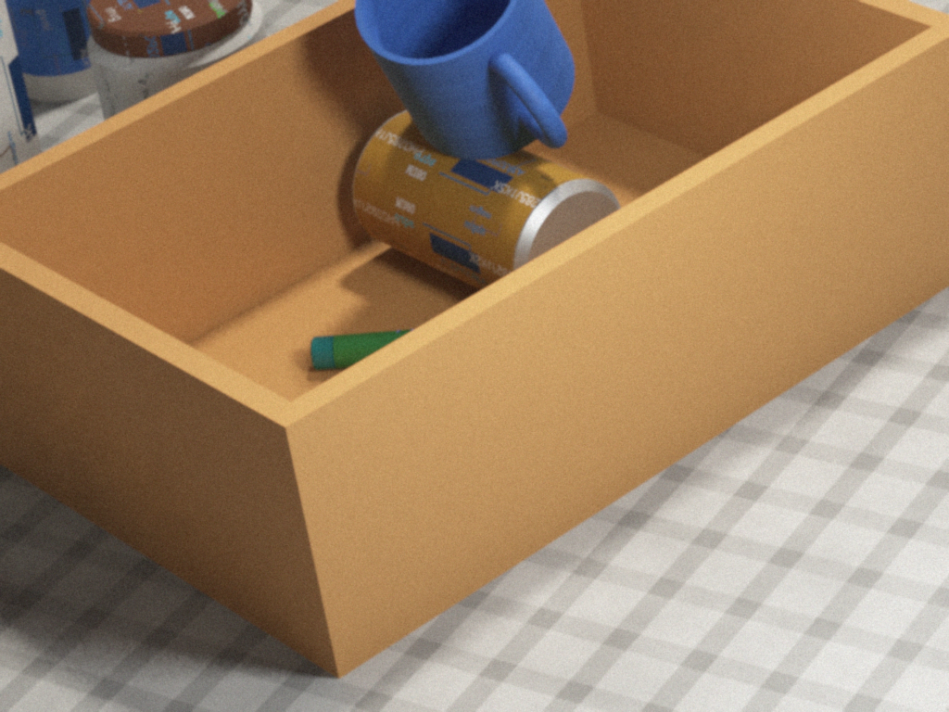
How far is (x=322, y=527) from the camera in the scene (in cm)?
127.2

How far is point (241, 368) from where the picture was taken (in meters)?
1.503

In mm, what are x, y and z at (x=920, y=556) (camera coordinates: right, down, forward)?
(176, 79, 1317)

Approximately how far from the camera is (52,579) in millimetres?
1391

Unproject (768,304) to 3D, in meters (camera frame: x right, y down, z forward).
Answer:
(0.124, -0.022, 1.402)

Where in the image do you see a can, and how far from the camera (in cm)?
[470,204], 148.4 cm

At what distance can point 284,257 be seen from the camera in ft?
5.088

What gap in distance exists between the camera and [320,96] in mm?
1533

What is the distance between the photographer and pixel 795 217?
1395mm

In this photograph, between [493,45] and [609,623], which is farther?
[493,45]

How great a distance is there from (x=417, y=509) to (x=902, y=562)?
7.59 inches

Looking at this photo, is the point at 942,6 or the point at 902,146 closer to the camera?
the point at 902,146

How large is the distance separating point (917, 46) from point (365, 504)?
0.327 m

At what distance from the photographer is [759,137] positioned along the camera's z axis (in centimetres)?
137.2

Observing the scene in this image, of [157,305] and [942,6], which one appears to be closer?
[157,305]

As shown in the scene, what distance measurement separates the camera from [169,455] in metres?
1.332

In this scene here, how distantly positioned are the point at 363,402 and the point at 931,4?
557 millimetres

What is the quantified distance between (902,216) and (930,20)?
3.34 inches
